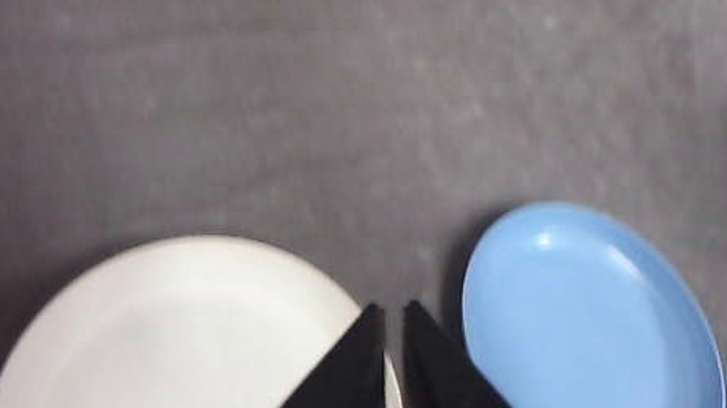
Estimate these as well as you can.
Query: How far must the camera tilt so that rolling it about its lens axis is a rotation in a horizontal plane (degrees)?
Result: 36°
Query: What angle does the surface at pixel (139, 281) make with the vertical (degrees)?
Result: 52°
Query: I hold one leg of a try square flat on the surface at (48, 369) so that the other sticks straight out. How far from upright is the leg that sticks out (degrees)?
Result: 45°
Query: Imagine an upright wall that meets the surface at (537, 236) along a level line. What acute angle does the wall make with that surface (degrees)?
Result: 62°
